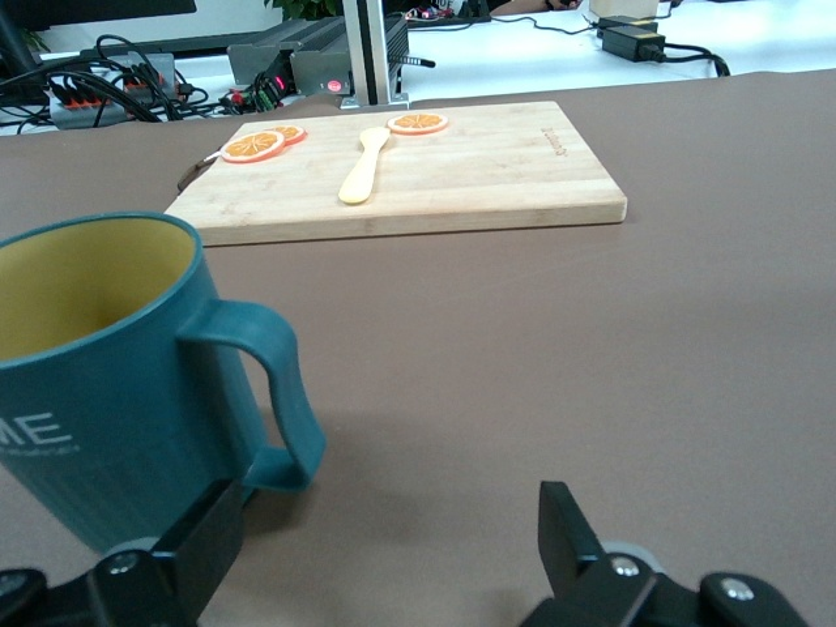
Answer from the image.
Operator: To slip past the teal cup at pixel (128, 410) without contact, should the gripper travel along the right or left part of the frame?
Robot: right
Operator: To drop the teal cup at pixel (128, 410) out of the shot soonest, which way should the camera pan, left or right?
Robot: right
